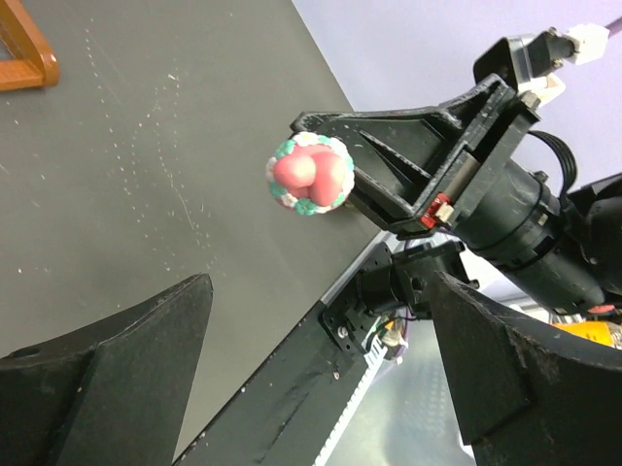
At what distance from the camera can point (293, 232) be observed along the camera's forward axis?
482mm

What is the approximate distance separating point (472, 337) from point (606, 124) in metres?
0.607

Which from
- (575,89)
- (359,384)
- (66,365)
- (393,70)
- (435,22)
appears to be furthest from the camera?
(393,70)

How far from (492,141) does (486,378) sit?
0.159m

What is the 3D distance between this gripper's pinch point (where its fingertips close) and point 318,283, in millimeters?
340

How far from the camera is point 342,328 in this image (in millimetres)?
471

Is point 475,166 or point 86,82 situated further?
point 86,82

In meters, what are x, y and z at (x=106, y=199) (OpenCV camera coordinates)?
(-0.185, -0.030, 0.332)

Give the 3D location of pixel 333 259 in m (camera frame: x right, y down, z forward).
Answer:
(0.024, 0.036, 0.521)

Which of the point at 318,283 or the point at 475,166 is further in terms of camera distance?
the point at 318,283

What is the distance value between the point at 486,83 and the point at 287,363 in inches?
12.85

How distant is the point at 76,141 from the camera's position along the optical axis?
32.9 cm

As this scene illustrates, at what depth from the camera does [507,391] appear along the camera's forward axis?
0.086 m

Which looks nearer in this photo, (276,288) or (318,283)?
(276,288)

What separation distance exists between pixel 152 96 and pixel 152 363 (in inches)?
14.59

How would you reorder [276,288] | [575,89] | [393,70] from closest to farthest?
[276,288] → [575,89] → [393,70]

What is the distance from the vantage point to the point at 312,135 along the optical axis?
182 millimetres

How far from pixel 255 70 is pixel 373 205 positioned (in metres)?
0.378

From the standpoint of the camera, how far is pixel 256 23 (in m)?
0.558

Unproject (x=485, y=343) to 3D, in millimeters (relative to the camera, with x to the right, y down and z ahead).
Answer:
(44, 28, 98)

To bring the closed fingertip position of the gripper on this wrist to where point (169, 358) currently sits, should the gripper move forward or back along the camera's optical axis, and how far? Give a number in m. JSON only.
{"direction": "back", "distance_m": 0.040}

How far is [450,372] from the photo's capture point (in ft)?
0.407

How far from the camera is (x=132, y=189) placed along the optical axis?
352mm

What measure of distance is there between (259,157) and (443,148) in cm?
30.0

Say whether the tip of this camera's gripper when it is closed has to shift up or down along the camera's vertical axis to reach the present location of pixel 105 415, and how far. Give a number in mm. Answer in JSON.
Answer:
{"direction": "down", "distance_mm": 18}

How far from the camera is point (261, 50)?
54.9 centimetres

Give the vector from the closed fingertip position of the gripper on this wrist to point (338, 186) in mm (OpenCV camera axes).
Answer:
(10, -41, 26)
